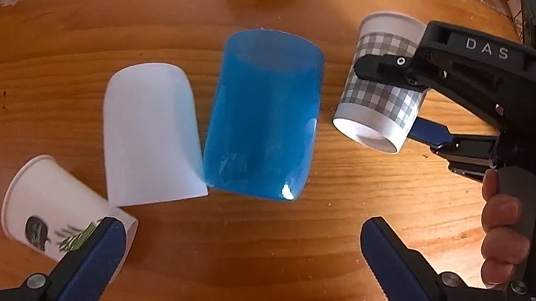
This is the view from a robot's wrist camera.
To pick up the blue cup at pixel column 259, row 147, how wide is it across? roughly 6.5 cm
What's your best estimate of how long the blue cup at pixel column 259, row 147 is? roughly 10.0 cm
Depth to the white cup at pixel column 46, row 205, please. roughly 14.3 cm
